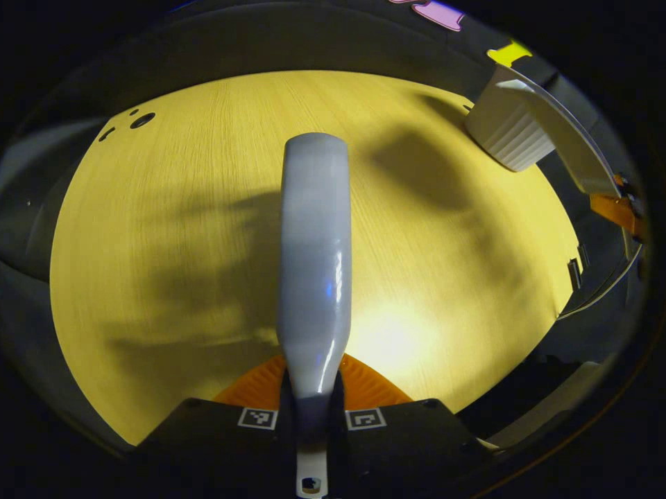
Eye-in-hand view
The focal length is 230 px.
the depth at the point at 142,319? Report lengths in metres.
0.123
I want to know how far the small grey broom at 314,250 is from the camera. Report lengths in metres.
0.096
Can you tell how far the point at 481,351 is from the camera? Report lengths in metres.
0.178
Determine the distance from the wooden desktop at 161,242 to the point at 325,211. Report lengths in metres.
0.146
